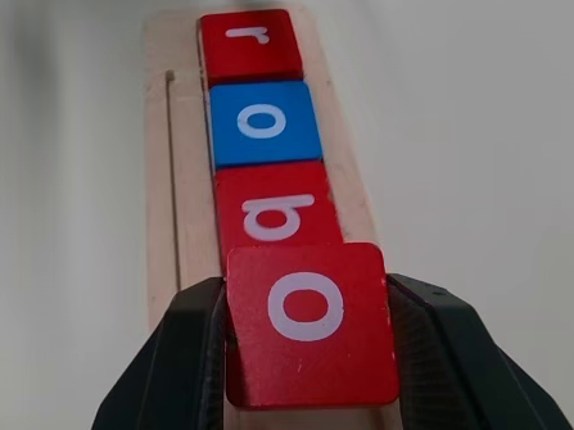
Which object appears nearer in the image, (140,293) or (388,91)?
(140,293)

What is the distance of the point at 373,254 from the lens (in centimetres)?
9.9

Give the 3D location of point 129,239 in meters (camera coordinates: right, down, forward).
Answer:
(-0.041, 0.006, 0.131)

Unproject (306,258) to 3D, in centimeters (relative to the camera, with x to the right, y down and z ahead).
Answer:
(0.4, 0.9, 9.9)

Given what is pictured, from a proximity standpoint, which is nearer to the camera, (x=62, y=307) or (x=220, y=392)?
(x=220, y=392)

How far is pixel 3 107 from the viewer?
0.511ft

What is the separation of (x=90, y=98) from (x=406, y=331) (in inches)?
4.83

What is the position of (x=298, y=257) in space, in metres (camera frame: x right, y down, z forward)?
(0.002, 0.008, 0.099)

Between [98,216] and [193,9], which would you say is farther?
[193,9]

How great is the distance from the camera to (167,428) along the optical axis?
0.191ft

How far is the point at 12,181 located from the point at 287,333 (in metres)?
0.10

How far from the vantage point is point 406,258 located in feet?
0.44

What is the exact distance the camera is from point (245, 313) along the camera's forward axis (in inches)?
3.63

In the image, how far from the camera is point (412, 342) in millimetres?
84

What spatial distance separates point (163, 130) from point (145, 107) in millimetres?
12

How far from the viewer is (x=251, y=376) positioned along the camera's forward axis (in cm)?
8.7

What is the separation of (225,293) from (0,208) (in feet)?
0.26

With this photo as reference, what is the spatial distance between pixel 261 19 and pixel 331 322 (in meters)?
0.11

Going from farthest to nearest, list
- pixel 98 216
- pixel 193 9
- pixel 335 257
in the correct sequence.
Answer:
pixel 193 9, pixel 98 216, pixel 335 257

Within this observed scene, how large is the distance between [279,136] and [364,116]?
3.4 centimetres

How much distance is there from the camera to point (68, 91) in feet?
0.52

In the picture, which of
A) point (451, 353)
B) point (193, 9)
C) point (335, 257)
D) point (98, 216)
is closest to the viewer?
point (451, 353)

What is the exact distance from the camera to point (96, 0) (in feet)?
0.60
